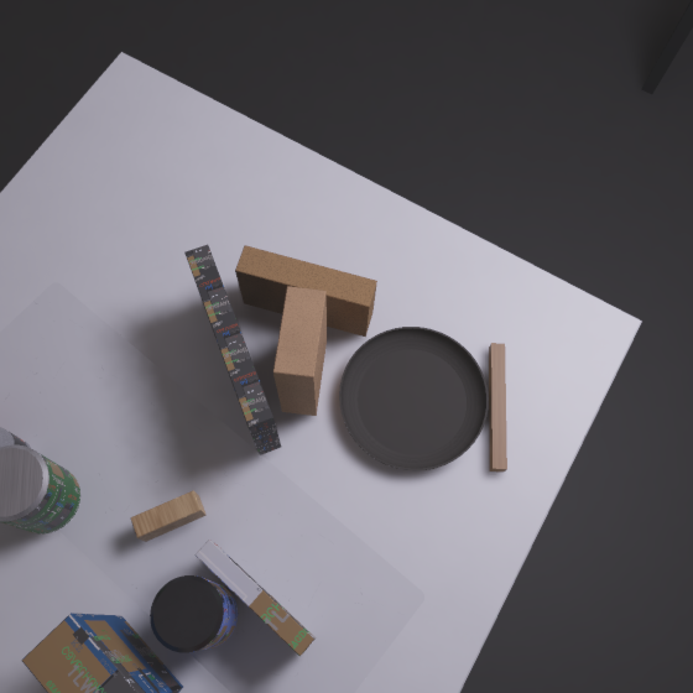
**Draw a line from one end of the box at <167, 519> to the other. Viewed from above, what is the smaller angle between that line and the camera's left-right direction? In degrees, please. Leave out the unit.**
24

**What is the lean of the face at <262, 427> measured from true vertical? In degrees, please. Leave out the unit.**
1

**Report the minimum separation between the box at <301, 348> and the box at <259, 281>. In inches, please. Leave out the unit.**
0.7

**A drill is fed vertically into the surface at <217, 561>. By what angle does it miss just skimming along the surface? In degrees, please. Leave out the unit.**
90

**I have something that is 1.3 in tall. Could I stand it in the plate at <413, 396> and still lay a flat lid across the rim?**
No.

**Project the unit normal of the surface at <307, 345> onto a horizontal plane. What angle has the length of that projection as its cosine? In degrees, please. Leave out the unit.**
90

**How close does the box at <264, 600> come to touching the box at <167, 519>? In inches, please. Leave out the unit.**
1.5

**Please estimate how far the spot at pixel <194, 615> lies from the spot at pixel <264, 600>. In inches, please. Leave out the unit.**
2.8

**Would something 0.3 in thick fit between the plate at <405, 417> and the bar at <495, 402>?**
No.

